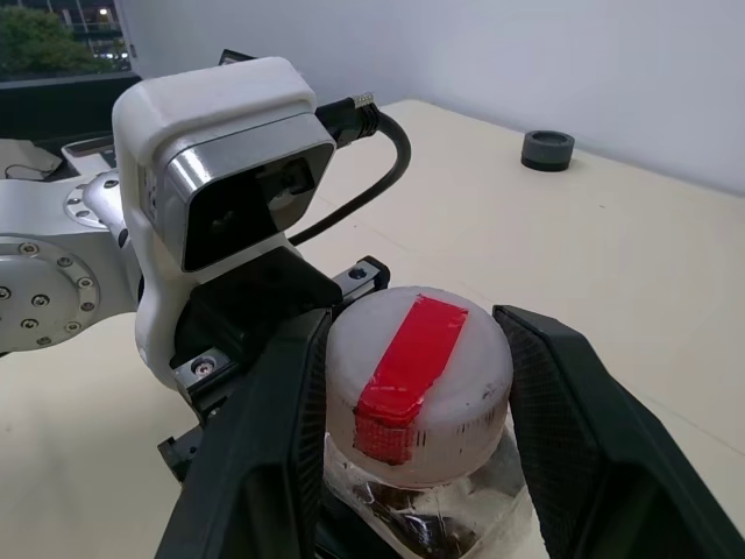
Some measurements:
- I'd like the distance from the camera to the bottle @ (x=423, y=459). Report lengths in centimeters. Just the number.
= 8.0
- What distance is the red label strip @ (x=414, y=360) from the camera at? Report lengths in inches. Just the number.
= 3.3
